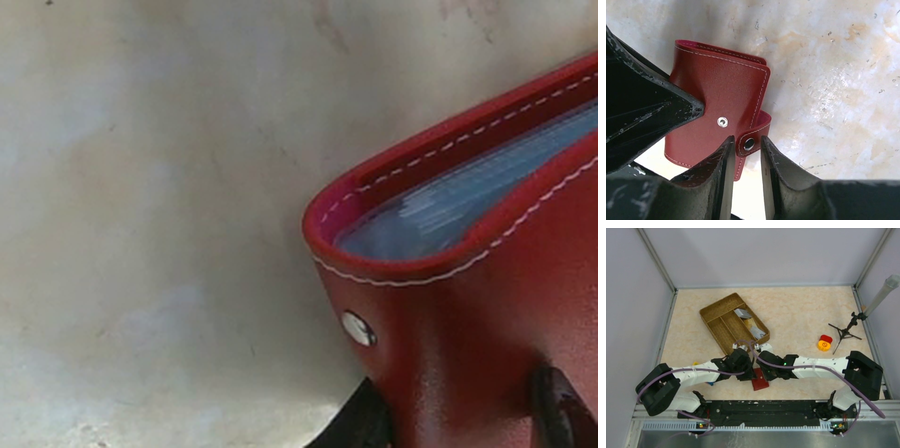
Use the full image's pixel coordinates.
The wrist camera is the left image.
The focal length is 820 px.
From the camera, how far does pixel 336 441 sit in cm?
10.7

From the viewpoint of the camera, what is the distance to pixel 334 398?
148 mm

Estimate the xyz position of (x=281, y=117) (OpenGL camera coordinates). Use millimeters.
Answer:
(-2, 15, -121)

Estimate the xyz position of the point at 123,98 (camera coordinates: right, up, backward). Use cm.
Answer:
(-2.2, 1.6, -11.2)

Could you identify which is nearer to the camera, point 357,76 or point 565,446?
point 565,446

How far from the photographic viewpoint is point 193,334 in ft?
0.430

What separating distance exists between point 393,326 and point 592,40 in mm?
61

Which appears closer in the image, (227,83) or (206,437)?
(227,83)

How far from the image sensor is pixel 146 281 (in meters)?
0.125

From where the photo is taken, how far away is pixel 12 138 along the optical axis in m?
0.110

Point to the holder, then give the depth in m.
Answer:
(559, 264), 0.122 m

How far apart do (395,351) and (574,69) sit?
0.185 ft

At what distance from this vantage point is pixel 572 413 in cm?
11.4

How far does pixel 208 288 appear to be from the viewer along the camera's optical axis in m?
0.129

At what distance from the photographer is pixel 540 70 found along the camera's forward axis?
133mm

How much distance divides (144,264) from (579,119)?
0.072 meters

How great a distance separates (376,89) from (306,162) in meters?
0.015
